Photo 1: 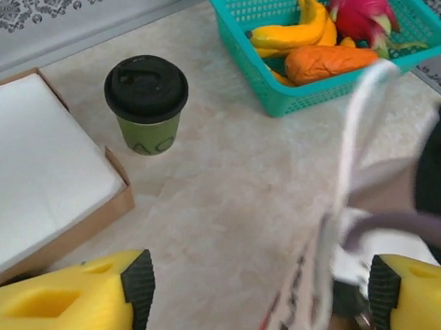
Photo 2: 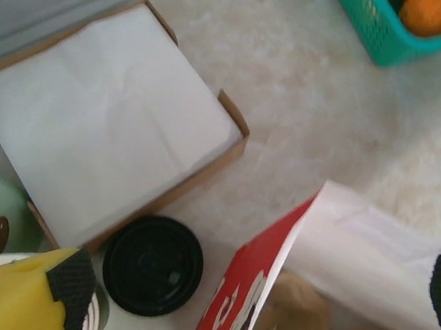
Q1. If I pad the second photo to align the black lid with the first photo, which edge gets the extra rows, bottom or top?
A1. Bottom

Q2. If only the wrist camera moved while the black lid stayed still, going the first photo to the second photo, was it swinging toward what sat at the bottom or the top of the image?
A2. The top

